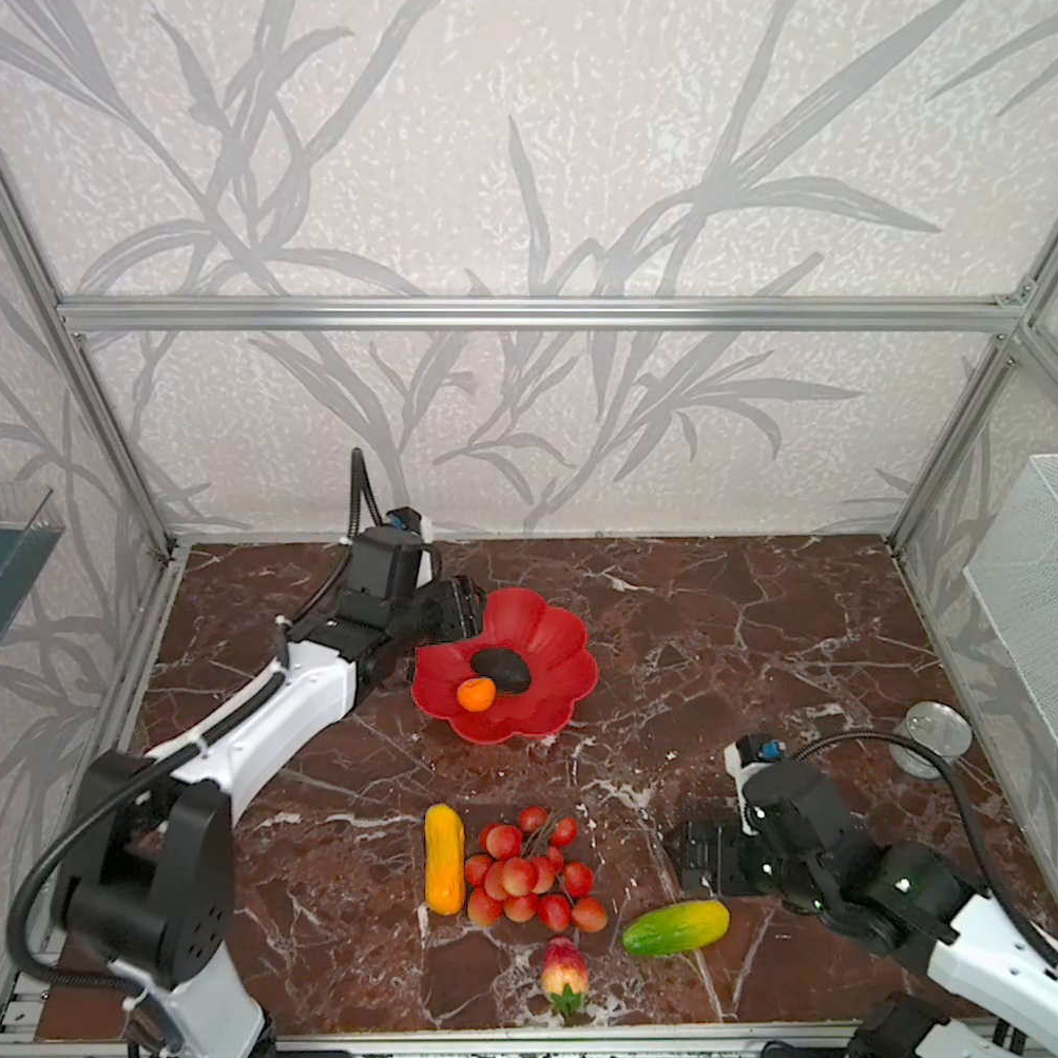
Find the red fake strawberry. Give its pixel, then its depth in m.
(564, 974), 0.784 m
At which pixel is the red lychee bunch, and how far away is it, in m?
(522, 872), 0.816 m
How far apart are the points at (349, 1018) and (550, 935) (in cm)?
22.5
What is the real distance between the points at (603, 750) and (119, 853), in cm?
63.4
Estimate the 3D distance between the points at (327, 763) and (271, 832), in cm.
10.9
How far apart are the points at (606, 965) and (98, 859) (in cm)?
56.0
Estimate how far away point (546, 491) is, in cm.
121.7
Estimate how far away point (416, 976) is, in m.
0.828
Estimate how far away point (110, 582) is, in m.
1.138
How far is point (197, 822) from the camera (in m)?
0.459
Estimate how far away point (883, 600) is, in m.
1.169
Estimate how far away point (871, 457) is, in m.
1.172
